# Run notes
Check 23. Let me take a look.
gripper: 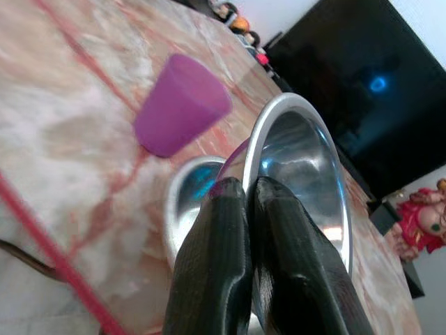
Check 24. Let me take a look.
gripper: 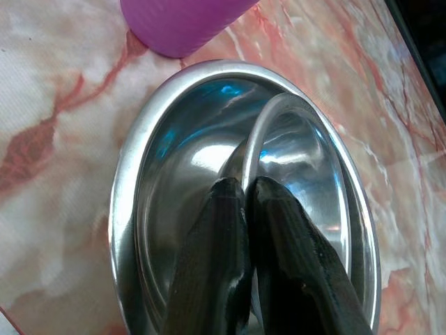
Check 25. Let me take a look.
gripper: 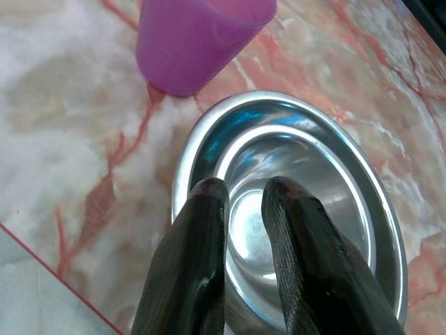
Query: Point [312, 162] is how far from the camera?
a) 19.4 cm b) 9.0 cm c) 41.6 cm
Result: a)
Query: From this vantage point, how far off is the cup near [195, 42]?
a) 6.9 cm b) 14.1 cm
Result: b)
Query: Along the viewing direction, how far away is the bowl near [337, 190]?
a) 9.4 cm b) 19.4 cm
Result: b)
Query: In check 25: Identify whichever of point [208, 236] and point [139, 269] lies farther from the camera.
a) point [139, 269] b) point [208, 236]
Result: a)
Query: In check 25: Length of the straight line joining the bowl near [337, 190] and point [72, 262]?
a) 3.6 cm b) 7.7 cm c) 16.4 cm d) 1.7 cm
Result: c)
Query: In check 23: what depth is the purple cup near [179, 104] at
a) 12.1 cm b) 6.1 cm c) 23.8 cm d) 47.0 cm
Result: c)
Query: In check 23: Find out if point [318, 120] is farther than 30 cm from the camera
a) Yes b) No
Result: b)
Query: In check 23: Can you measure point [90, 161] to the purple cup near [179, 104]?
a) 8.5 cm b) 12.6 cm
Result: a)
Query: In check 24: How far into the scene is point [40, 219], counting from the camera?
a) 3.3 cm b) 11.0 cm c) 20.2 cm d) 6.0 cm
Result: b)
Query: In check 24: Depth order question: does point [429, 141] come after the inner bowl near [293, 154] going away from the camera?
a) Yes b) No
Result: a)
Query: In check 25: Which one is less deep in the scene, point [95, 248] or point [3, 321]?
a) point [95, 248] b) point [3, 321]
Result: b)
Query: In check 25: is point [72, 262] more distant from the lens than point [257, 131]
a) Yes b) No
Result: b)
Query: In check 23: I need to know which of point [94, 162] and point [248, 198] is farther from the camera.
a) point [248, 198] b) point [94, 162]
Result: b)
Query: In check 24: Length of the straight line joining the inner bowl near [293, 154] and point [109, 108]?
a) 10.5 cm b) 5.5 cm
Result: a)
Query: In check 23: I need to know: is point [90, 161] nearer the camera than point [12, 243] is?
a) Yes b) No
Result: b)
